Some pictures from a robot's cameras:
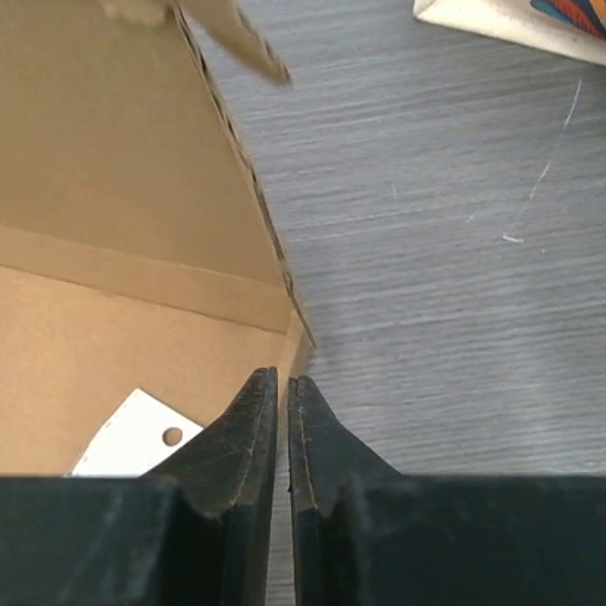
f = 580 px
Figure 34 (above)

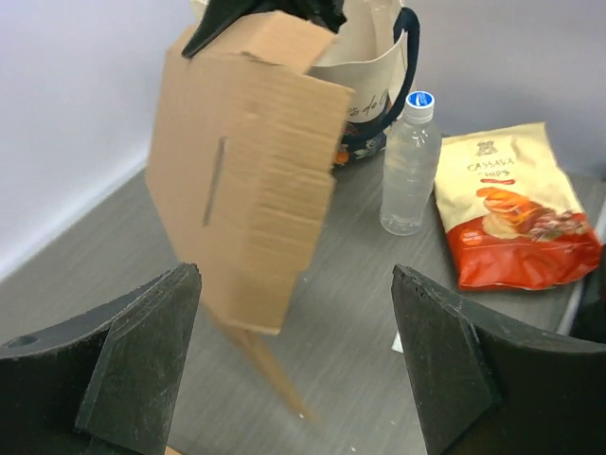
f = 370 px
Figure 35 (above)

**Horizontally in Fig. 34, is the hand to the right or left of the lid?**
right

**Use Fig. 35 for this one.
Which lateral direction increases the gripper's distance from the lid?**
left

